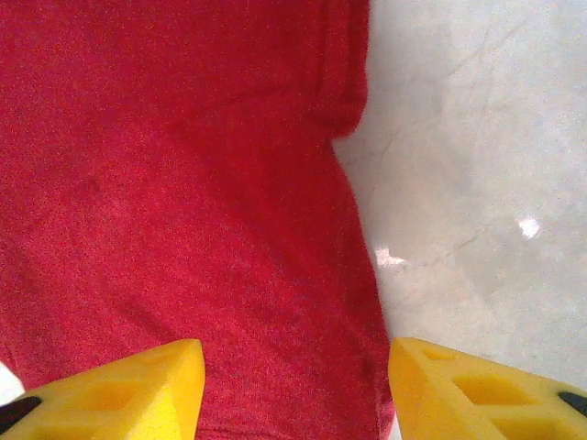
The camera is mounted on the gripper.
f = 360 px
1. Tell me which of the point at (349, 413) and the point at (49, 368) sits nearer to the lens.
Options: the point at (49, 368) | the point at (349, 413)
the point at (349, 413)
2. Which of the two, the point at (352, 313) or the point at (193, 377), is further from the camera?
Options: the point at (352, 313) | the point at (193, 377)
the point at (352, 313)
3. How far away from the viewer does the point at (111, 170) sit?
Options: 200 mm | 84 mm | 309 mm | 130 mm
130 mm
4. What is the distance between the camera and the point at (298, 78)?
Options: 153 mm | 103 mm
103 mm
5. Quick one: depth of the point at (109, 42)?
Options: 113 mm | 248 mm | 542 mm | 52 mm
113 mm
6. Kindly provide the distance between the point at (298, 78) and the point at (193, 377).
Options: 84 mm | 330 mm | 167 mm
84 mm
